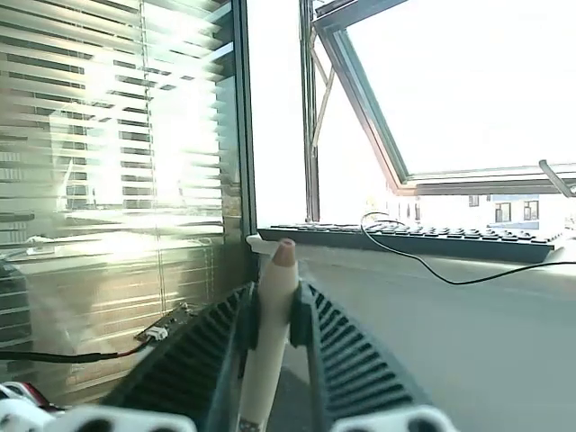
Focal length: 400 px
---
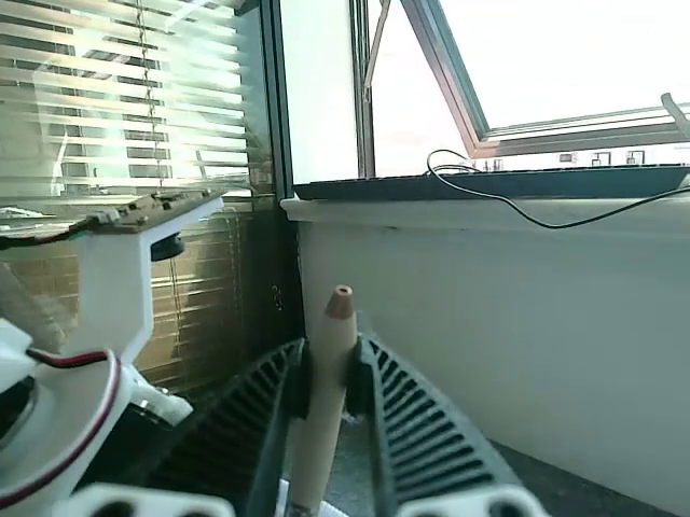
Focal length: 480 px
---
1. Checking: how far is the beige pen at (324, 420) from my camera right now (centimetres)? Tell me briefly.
Roughly 12.5cm.
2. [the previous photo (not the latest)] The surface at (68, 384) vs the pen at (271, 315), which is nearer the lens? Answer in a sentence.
I'd say the pen at (271, 315).
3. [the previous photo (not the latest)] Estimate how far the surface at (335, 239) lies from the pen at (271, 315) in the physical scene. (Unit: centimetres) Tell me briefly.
47.9cm
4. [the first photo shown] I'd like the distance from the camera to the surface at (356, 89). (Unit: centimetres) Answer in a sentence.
I'd say 97.2cm.
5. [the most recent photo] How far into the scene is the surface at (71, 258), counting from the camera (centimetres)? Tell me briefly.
61.4cm or so.
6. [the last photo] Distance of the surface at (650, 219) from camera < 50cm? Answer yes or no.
Yes
